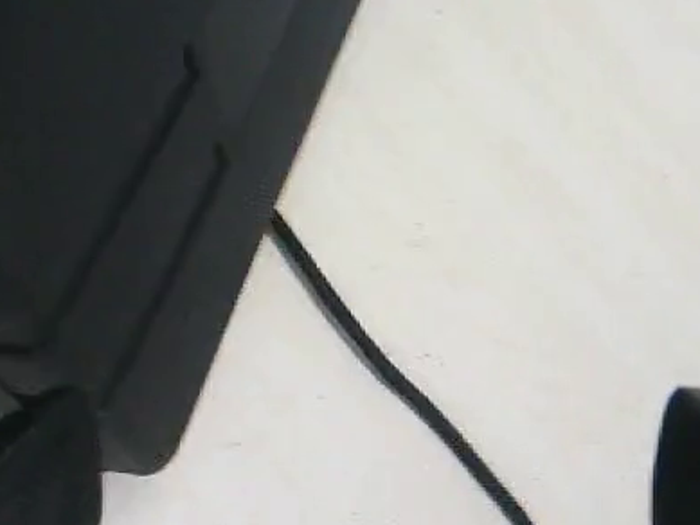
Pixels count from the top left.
**Could you tell me how far apart the point at column 612, row 126 and the point at column 457, row 524 really are?
a: 15.8 centimeters
b: 25.5 centimeters**
b

**Judging from the image, how far is the point at column 688, row 13 from the point at column 389, row 380?
a: 37.0 centimeters
b: 25.3 centimeters**
a

**I'd like the distance from the camera to the point at column 83, row 409.
a: 11.2 centimeters
b: 5.6 centimeters**
a

**If you stretched a string from the point at column 519, row 328 straight to the point at column 326, row 132, how long would it be?
a: 24.4 centimeters
b: 3.6 centimeters
c: 6.8 centimeters
d: 12.9 centimeters**
d

